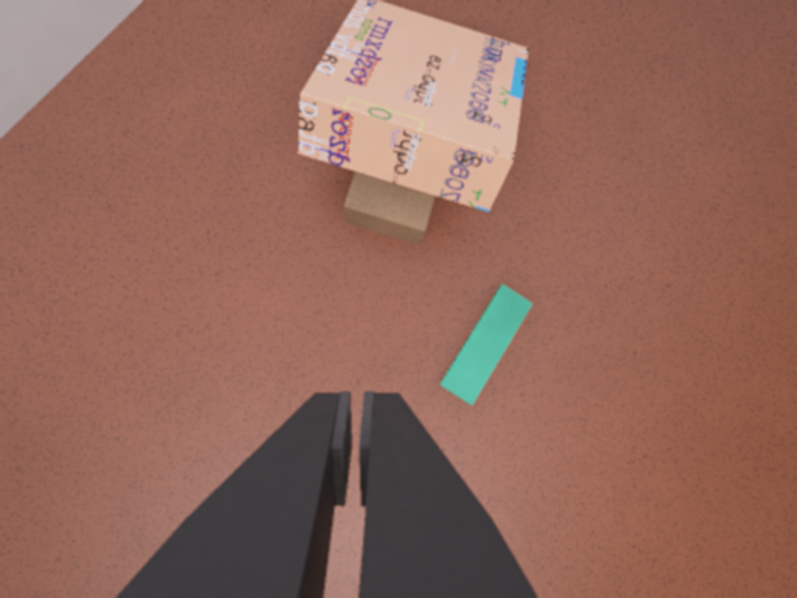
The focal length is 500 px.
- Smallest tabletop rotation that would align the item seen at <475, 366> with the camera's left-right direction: 57°
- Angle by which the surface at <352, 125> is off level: 65°
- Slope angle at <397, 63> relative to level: 25°
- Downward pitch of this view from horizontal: 80°
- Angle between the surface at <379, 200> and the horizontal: 0°
